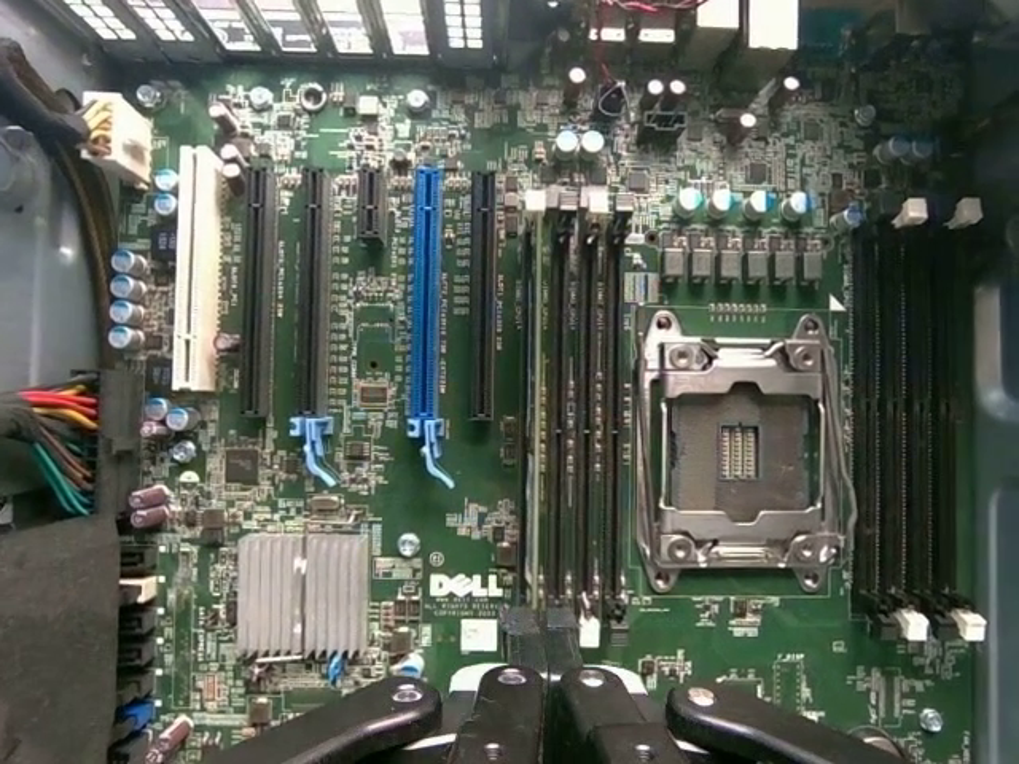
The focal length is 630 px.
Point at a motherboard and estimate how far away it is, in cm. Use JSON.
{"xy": [486, 346], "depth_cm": 23.1}
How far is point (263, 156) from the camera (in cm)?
23.5
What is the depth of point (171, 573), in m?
0.229
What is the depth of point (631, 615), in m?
0.233
